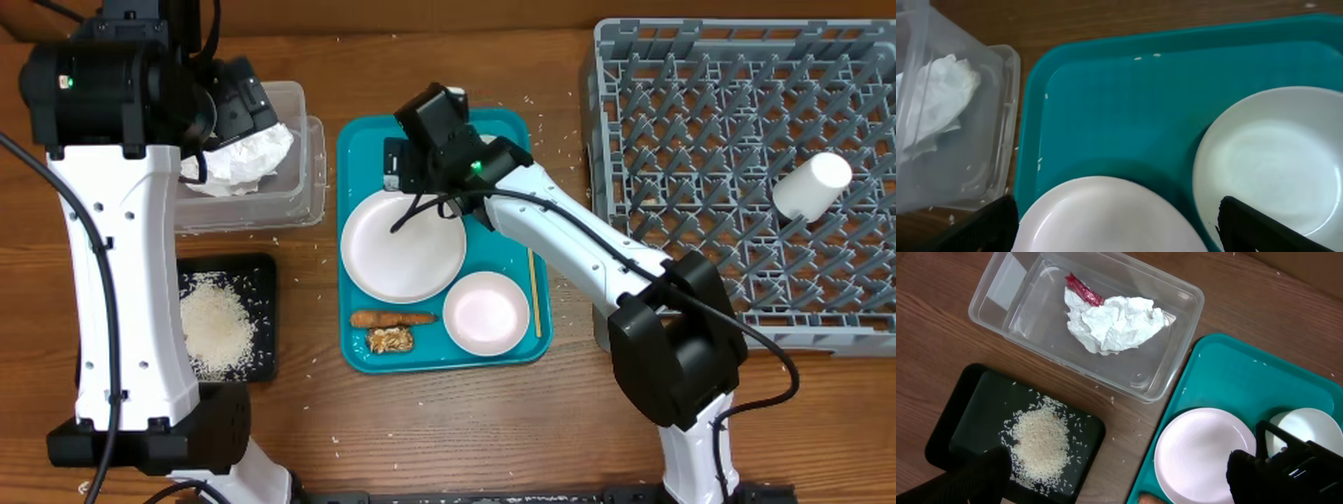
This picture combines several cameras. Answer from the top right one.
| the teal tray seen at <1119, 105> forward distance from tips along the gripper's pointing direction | 0.14 m |
